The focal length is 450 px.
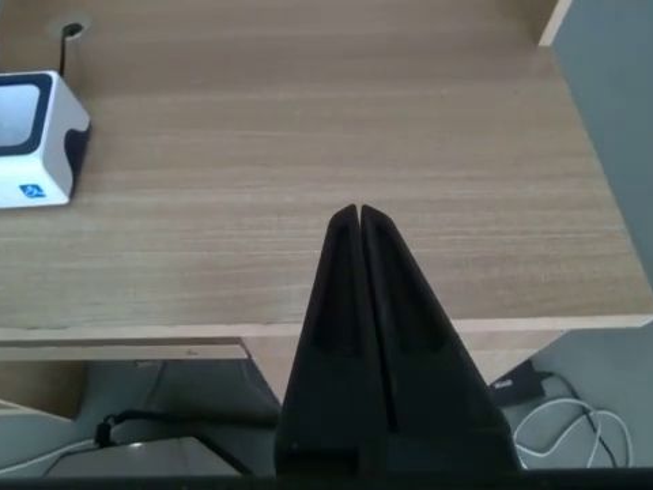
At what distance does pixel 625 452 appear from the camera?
972 mm

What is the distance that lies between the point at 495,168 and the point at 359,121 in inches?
5.57

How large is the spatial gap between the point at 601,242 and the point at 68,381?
1.03 meters

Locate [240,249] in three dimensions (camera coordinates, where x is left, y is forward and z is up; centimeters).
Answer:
(7.4, 37.9, -0.4)

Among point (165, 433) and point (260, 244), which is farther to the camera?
point (165, 433)

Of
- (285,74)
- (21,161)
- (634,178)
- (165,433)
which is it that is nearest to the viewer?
(21,161)

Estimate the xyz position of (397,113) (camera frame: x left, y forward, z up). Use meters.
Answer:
(-0.074, 0.460, 0.137)

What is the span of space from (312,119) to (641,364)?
1079mm

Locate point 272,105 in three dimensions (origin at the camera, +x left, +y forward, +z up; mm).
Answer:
(57, 467, 148)

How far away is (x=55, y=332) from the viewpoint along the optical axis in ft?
1.15

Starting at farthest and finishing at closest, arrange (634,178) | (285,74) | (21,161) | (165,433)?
(634,178)
(165,433)
(285,74)
(21,161)

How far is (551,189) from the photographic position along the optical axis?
1.357ft

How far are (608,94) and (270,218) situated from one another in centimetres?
165.6

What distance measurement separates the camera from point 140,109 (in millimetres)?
467

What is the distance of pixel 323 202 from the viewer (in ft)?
1.32

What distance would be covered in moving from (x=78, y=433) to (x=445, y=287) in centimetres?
94.6

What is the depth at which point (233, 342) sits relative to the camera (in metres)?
0.41

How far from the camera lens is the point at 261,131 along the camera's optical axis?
0.45 meters

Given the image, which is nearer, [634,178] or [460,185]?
[460,185]

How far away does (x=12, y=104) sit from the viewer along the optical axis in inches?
15.17

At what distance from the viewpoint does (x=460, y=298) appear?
360 mm

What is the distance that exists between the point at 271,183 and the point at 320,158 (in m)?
0.05
